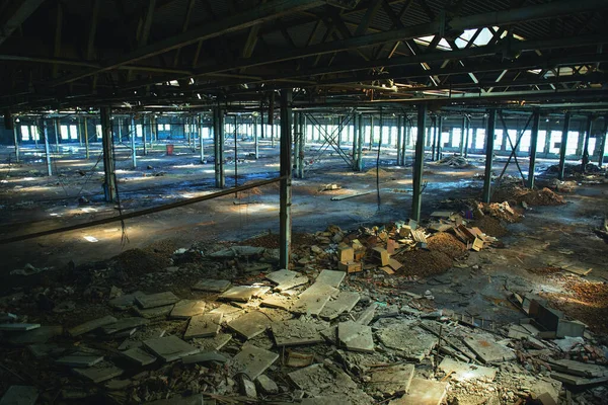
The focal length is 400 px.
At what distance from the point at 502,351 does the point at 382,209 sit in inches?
485

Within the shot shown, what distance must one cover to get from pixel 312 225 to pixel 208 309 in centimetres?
813

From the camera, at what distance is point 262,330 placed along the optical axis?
24.5ft

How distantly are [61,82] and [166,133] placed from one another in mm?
60420

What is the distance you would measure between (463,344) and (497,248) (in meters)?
6.89

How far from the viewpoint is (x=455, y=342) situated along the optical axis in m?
7.23

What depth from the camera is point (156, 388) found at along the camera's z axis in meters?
5.74

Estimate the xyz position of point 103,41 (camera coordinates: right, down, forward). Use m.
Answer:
(-3.42, -2.76, 6.91)

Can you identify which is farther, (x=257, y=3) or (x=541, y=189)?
(x=541, y=189)

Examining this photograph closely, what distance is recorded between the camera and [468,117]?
1490 inches

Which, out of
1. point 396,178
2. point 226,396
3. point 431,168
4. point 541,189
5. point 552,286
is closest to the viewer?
point 226,396

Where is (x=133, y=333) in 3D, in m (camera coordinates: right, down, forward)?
(-3.07, 2.36, 7.28)

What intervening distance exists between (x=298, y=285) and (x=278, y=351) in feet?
9.31

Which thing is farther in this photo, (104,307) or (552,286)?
(552,286)

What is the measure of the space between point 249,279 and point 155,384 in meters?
4.49

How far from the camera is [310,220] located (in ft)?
55.4

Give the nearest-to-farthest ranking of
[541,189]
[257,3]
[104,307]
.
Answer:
[257,3], [104,307], [541,189]

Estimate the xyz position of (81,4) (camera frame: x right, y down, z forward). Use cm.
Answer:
(-324, -289, 590)

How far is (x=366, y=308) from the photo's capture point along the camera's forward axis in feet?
28.1

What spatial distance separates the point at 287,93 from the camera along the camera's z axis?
411 inches

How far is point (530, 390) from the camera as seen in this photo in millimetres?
5922

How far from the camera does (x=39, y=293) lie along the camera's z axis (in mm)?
8922

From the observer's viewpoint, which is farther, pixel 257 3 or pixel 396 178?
pixel 396 178
